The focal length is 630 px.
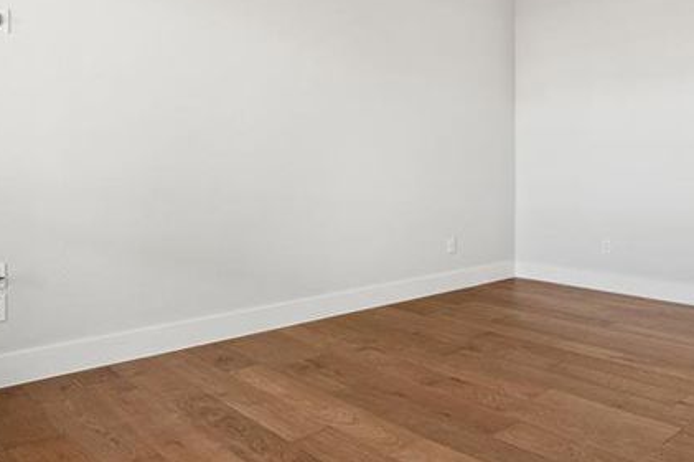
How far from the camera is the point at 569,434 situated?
2156mm

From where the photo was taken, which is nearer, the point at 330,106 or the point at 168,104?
the point at 168,104

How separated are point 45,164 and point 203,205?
0.74m

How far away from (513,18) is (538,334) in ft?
9.12

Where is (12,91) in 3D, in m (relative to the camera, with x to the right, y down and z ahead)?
(-1.36, -0.59, 2.78)

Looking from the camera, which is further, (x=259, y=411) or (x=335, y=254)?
(x=335, y=254)

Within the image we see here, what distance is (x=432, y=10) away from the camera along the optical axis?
171 inches

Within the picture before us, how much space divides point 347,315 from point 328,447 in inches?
68.8

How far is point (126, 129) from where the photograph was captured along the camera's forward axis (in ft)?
10.1

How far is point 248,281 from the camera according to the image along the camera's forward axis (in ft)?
11.6

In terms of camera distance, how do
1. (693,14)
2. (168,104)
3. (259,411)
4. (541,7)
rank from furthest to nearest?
1. (541,7)
2. (693,14)
3. (168,104)
4. (259,411)

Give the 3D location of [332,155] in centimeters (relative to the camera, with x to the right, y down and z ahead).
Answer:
(-7, -47, 386)

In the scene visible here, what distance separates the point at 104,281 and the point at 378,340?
1.32m

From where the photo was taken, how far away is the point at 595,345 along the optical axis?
3.12m

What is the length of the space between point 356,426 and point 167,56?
1966mm

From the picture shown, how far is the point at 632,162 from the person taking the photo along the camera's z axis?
166 inches

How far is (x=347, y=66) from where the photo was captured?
388 centimetres

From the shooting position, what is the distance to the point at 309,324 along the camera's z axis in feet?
12.2

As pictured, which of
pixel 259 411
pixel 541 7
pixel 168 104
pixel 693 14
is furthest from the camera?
pixel 541 7

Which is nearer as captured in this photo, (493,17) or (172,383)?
(172,383)

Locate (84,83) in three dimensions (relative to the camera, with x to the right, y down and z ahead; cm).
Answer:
(-114, -67, 295)

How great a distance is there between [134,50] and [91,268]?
1013mm

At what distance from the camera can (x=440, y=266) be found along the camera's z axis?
4553 millimetres
